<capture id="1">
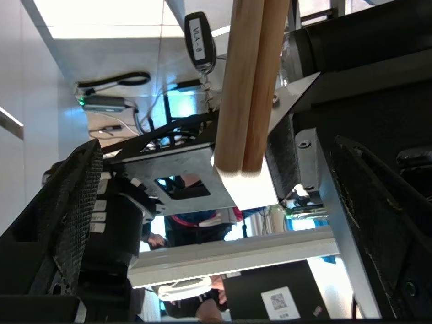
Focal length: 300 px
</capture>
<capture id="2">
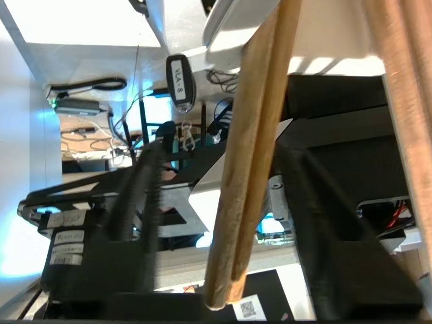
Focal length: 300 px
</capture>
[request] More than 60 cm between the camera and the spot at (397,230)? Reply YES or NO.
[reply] NO
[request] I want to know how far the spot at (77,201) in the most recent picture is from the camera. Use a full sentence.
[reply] Along the camera's viewing axis, the spot at (77,201) in the most recent picture is 32.1 cm out.
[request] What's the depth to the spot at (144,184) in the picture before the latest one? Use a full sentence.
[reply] The picture puts the spot at (144,184) in the picture before the latest one at a depth of 34.2 cm.
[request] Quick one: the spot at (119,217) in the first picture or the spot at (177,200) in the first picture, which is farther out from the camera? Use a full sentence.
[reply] From the camera's viewpoint, the farther of the spot at (177,200) in the first picture and the spot at (119,217) in the first picture is the spot at (177,200) in the first picture.
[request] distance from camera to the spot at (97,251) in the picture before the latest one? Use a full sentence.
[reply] The spot at (97,251) in the picture before the latest one lies at roughly 30.5 cm from the camera.
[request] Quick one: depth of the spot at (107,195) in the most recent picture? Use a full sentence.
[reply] The camera's distance to the spot at (107,195) in the most recent picture comes out to 31.1 cm.
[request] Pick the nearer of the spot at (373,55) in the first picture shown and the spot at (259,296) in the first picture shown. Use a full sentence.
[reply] Depth-wise, of the spot at (373,55) in the first picture shown and the spot at (259,296) in the first picture shown, the nearer is the spot at (373,55) in the first picture shown.
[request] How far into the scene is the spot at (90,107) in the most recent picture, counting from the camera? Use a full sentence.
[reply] From the lens, the spot at (90,107) in the most recent picture is about 143.1 cm away.
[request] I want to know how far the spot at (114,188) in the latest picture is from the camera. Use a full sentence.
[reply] The z-distance from the camera to the spot at (114,188) in the latest picture is 31.3 cm.
